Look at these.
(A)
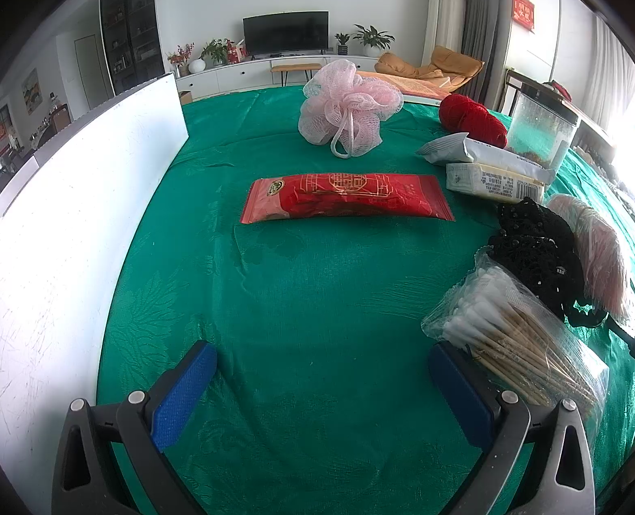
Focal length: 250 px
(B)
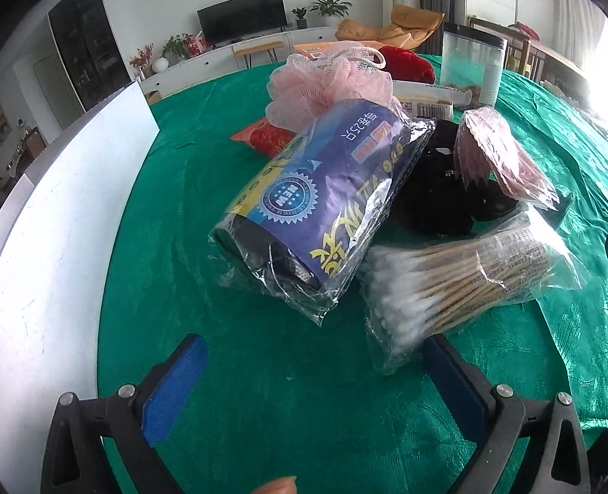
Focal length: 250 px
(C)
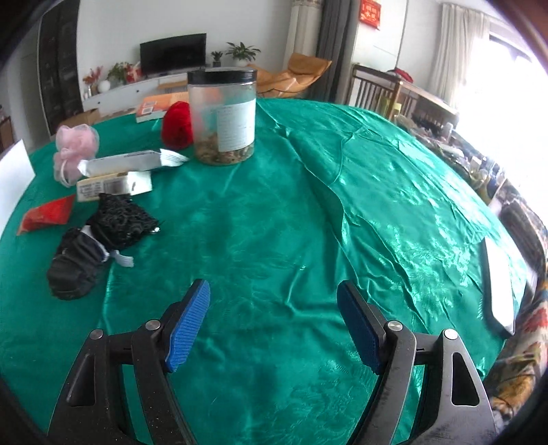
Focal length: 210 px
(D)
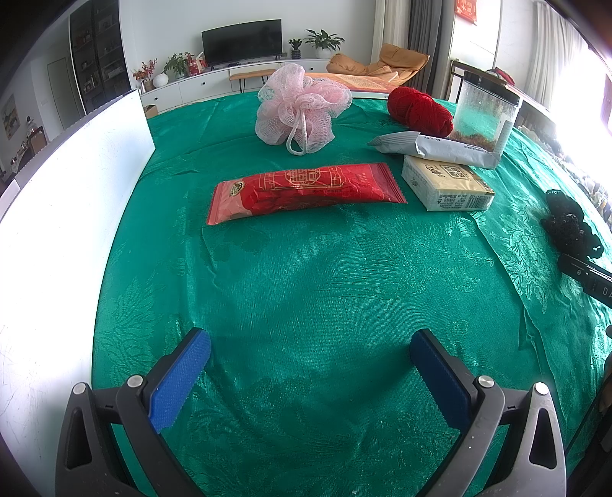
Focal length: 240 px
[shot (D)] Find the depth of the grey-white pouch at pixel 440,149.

approximately 15.3 cm

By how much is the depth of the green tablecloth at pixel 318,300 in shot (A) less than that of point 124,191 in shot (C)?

3.2 cm

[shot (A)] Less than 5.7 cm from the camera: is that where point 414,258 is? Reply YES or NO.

NO

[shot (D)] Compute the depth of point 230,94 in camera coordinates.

approximately 193.9 cm

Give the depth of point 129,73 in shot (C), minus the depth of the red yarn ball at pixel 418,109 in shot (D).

141.6 cm

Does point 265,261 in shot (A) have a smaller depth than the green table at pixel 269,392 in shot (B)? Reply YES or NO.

NO

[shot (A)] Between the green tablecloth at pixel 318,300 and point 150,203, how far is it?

approximately 17.5 cm

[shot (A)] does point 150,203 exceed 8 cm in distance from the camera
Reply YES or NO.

YES

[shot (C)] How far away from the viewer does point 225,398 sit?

approximately 9.0 cm

